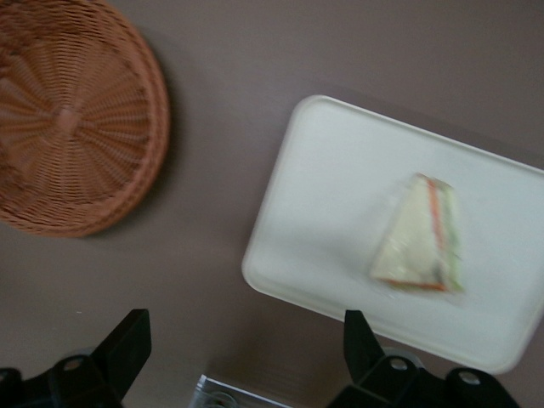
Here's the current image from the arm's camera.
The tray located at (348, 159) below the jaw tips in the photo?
No.
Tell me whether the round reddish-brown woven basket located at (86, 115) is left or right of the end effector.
Looks like left.
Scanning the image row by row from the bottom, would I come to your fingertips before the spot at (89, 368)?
No.
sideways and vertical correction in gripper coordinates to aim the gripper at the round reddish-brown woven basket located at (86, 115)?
You'd move 230 millimeters left and 128 millimeters up.
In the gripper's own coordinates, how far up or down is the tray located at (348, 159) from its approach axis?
It's 71 millimeters up in the gripper's frame.
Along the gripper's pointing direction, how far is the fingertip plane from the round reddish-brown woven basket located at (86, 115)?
Roughly 287 millimeters ahead of the tips.
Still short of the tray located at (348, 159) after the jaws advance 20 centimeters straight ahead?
Yes
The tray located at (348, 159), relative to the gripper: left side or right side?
My answer: right.
